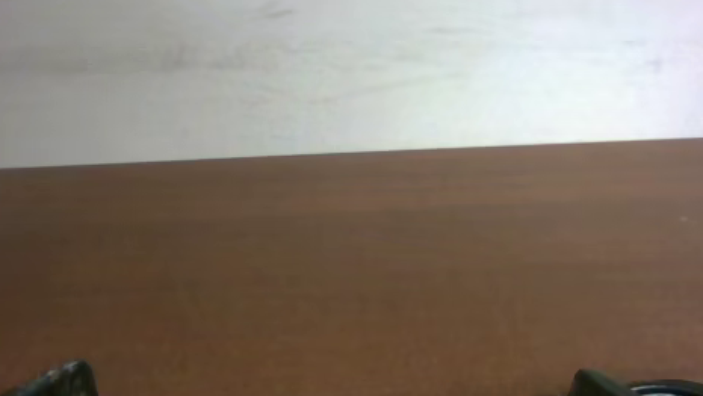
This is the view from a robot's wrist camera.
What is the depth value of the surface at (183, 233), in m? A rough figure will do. 0.47 metres from the camera.
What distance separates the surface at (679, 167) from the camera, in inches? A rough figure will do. About 23 inches.
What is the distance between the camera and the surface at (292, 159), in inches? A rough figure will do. The camera is 24 inches from the surface at (292, 159).
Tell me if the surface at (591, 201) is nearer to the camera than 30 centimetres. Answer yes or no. No
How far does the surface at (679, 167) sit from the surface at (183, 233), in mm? roughly 557 millimetres
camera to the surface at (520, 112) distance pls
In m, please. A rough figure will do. Somewhere near 0.62 metres.
